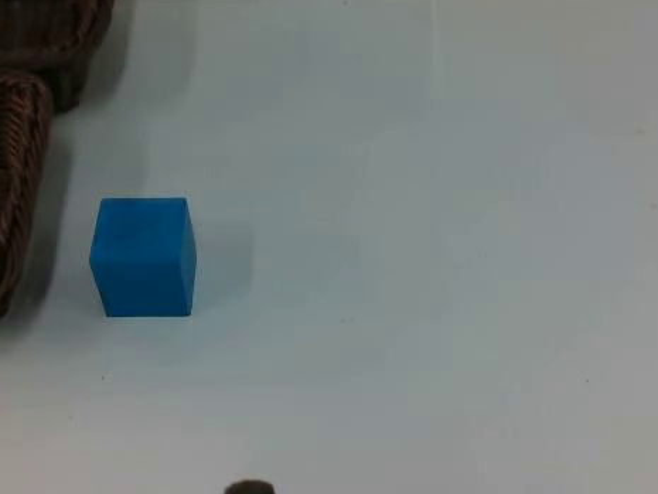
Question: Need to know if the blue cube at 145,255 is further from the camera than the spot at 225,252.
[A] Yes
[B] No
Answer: [B]

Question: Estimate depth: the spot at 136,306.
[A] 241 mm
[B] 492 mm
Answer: [B]

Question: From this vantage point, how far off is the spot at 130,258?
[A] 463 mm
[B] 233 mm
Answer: [A]

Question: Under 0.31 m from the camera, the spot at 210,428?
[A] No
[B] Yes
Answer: [A]

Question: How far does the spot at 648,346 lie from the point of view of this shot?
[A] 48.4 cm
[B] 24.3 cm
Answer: [A]

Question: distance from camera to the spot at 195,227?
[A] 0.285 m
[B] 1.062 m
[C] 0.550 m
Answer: [C]

